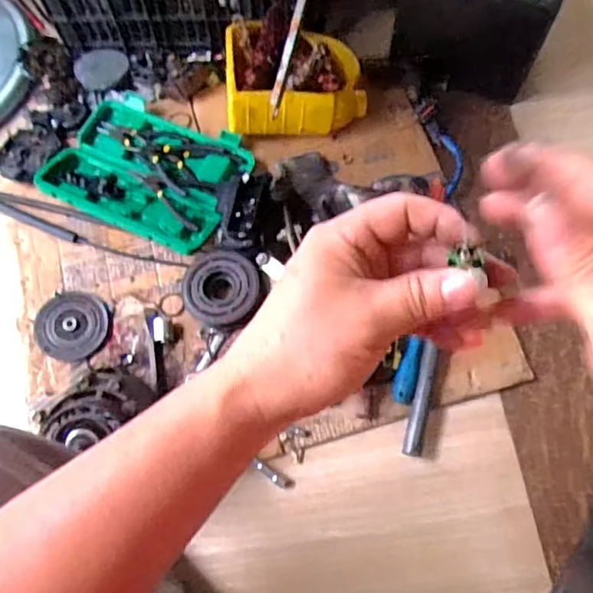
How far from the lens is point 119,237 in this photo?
0.903 meters

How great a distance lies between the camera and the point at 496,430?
76.9 cm

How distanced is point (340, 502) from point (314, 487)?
1.55 inches

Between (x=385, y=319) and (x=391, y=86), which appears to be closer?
(x=385, y=319)

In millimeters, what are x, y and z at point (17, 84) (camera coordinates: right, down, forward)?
(-526, -399, 1059)

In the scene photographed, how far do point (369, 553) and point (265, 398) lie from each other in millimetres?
563

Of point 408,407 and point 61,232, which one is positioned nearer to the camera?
point 408,407

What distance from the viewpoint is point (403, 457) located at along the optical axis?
2.484ft

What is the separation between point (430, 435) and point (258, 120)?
1.823ft

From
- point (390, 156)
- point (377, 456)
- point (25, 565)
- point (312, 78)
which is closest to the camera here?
point (25, 565)

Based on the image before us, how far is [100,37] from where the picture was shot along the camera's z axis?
107.0 centimetres

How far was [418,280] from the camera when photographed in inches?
10.14

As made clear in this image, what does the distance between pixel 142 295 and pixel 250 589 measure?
0.440m

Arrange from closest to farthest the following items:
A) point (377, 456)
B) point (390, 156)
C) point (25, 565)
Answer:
point (25, 565)
point (377, 456)
point (390, 156)

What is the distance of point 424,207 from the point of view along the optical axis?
0.870 ft

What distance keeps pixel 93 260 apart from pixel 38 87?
38.9 centimetres

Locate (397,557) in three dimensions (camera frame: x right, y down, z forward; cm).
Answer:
(12.9, 33.5, 72.2)

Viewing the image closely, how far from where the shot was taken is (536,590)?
0.694 meters

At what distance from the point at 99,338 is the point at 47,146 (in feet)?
1.251

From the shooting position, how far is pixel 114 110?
3.288 feet

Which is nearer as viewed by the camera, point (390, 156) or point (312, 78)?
point (312, 78)

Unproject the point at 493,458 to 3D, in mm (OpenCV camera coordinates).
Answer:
(265, 218, 756)

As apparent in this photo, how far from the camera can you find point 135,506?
0.243 meters
